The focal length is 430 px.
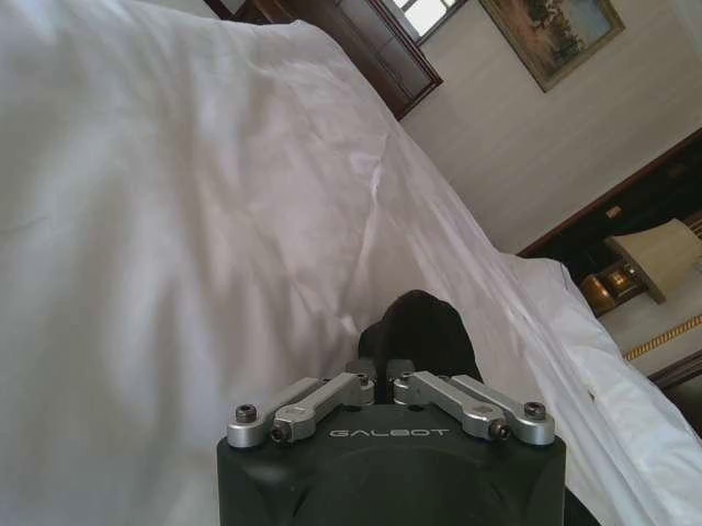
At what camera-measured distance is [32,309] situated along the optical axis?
12.0 centimetres

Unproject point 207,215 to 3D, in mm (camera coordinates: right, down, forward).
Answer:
(-76, -28, 226)

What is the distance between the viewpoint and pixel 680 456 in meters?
0.795

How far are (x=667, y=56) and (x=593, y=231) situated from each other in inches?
49.86

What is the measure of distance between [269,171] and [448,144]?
10.467ft

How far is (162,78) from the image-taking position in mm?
303

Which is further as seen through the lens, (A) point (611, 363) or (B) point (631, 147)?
(B) point (631, 147)

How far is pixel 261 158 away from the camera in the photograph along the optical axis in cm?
35.5

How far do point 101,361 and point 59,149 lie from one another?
9.1cm

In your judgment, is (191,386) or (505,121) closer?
(191,386)

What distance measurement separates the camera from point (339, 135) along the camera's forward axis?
617mm

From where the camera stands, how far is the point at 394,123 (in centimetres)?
126.6

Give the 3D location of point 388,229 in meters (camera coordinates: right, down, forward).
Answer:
(0.038, -0.043, 0.473)

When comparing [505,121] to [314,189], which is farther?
[505,121]

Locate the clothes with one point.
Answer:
(422,327)

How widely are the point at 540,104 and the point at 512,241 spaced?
109.2cm

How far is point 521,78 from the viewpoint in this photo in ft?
10.069

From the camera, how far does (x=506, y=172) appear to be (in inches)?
133.06
